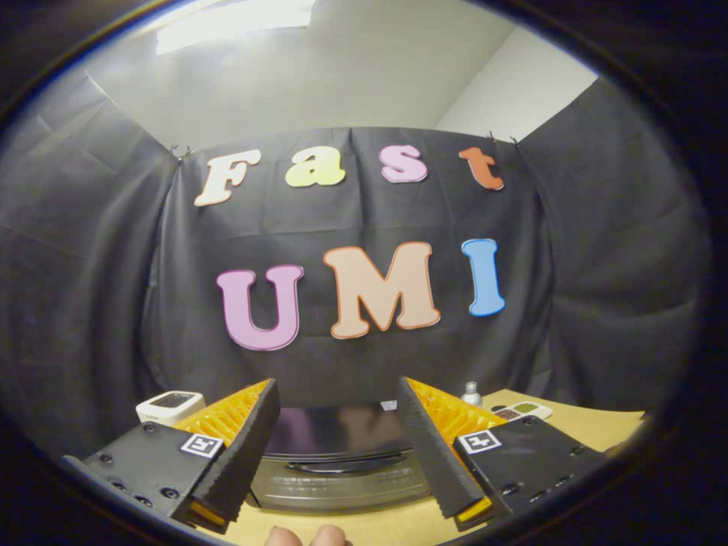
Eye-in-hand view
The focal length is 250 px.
more distant: pixel (403, 276) or pixel (305, 164): pixel (305, 164)
camera range to pixel (496, 322) (inches): 32
which nearer pixel (293, 356) vs pixel (412, 208): pixel (293, 356)
pixel (157, 223) distance from viewpoint (inches): 29
pixel (226, 280) depth (from camera) (inches): 29
